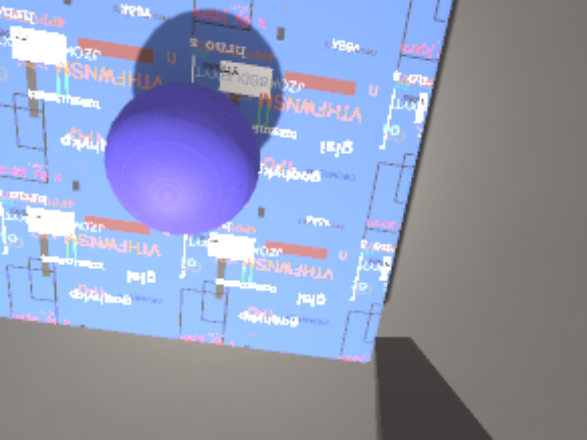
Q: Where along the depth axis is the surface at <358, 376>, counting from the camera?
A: Approximately 292 millimetres.
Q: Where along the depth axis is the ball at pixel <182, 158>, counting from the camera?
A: Approximately 177 millimetres.
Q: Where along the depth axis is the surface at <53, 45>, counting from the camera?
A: Approximately 205 millimetres.
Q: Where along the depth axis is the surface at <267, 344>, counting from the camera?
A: Approximately 253 millimetres.
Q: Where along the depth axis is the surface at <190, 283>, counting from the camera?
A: Approximately 242 millimetres.
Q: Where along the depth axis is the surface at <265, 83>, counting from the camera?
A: Approximately 205 millimetres.
